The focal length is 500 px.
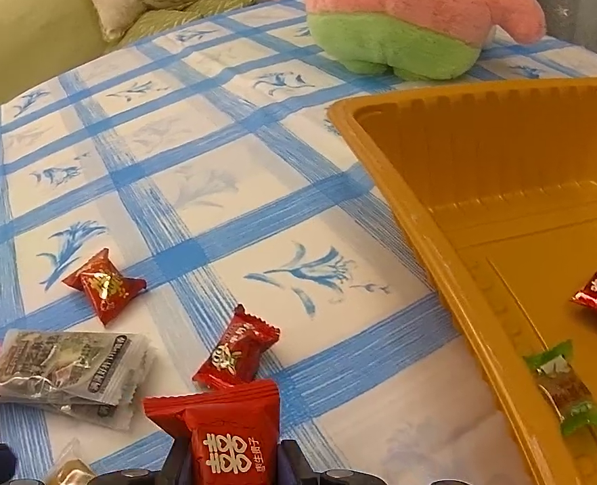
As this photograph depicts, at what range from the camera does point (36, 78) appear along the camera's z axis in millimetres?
1219

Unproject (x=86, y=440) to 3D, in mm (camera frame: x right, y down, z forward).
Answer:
(-95, 88, 201)

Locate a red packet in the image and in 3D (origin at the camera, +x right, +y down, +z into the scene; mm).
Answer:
[230,458], at (-17, 56, 122)

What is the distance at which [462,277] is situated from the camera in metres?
0.162

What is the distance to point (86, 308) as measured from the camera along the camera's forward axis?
26.9 cm

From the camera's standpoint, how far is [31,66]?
120.1 cm

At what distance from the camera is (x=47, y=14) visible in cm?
118.0

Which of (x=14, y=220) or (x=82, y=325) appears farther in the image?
(x=14, y=220)

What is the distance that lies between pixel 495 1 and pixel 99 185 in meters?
0.365

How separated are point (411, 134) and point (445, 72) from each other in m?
0.188

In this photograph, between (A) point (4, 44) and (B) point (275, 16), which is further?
(A) point (4, 44)

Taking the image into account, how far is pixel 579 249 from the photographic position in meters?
0.259

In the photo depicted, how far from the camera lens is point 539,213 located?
28.6cm

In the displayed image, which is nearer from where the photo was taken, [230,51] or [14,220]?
[14,220]

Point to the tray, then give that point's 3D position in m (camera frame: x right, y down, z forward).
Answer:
(460, 283), at (0.053, 0.012, 0.160)

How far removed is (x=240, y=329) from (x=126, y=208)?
168 millimetres

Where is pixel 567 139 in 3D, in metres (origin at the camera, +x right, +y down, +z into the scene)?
(0.176, -0.074, 0.294)

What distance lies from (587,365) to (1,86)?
1.436 metres

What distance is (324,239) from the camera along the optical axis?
292mm
